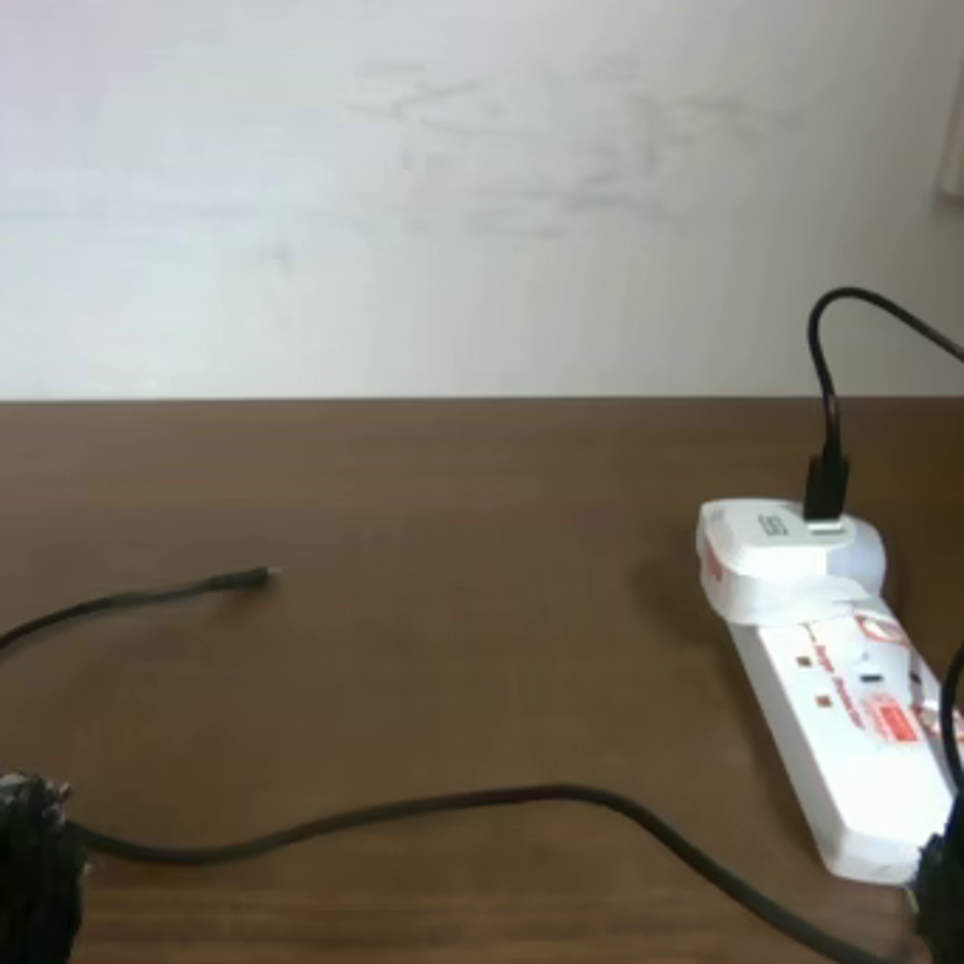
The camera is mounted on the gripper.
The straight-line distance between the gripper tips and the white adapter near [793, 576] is 288 millimetres.
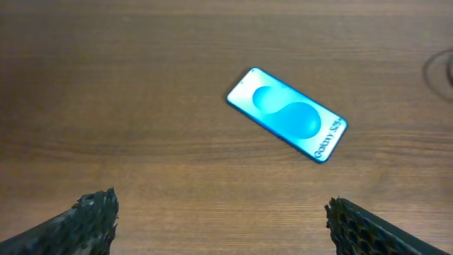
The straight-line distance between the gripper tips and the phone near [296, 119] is 241 millimetres.
